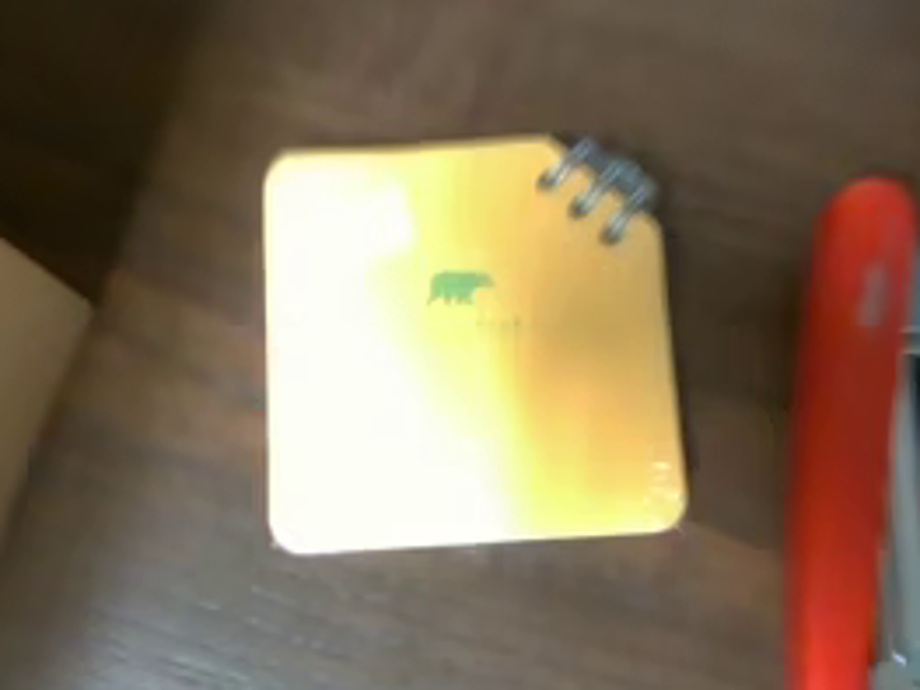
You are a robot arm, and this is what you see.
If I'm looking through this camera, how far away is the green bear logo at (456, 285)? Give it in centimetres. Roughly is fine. Its depth is about 23 centimetres.
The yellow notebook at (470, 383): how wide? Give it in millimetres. It's about 79 millimetres across.
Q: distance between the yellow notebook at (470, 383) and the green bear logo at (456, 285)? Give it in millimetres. About 20 millimetres apart.
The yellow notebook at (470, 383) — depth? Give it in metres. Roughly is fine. Roughly 0.22 metres from the viewpoint.
